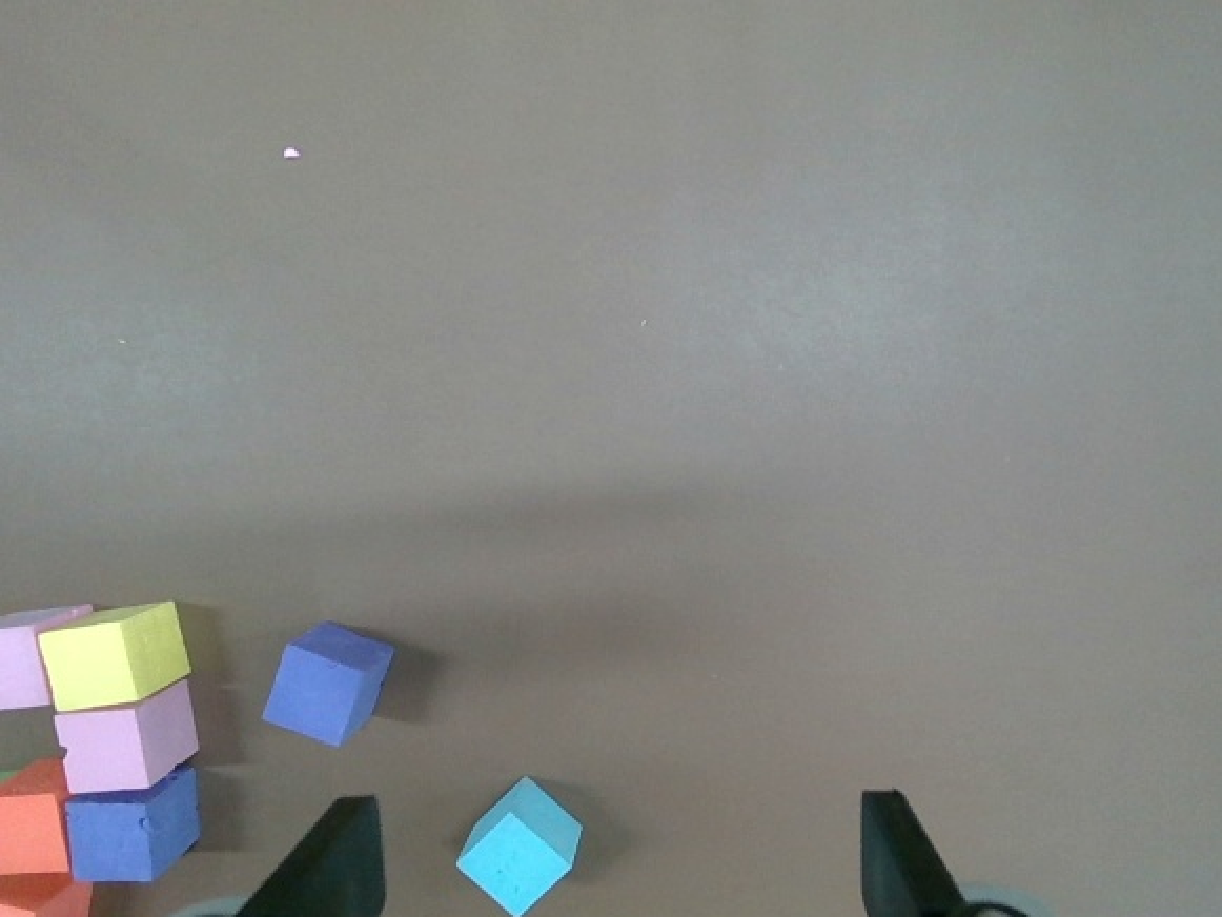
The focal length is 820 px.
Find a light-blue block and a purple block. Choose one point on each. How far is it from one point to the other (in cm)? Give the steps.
Light-blue block: pixel (520, 848), depth ~ 57.8 cm
Purple block: pixel (129, 745), depth ~ 57.2 cm
Offset in the image plane ~ 28.7 cm
Depth offset = 57.8 - 57.2 = 0.6 cm
Total distance = sqrt(offset in the image plane**2 + depth offset**2) = sqrt(28.7**2 + 0.6**2) = 28.7 cm
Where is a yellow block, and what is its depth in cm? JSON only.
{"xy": [118, 655], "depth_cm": 56.4}
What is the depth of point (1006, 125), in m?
0.550
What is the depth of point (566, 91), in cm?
55.6
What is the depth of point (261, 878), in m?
0.652
